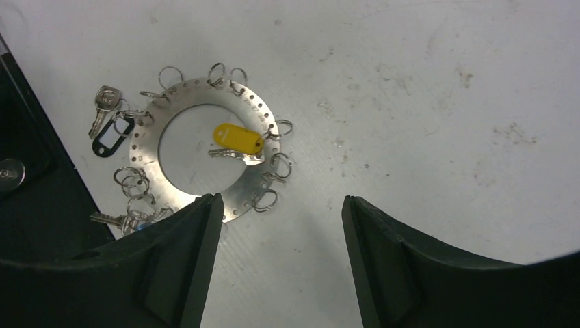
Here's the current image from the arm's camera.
Tell me how far into the scene point <185, 140> sits, measured from the camera. Give it in centimetres. No need to be exact. Somewhere near 28 cm.
how far between point <470, 181> and point <472, 156>
Give it in centimetres. No need to be exact. Straight line: 2 cm.
What's the distance to point <489, 134> from the camera position, in centimetres? No need to be exact. Estimated at 27 cm.
Need depth of point <472, 156> from the camera. Give it in centimetres. No need to be exact. Roughly 27 cm from the viewpoint.
i need the depth for point <241, 74>
Give it in centimetres. No need to be exact. The camera is 29 cm from point <241, 74>.
Let me check the distance from point <185, 140> to point <489, 134>. Give it in centimetres. No need to be exact. ~28 cm
the depth at point <443, 131>, in centimetres? No need to be exact. 27 cm from the camera.
Less than 40 cm between the lens and point <338, 125>? (Y/N) Y.
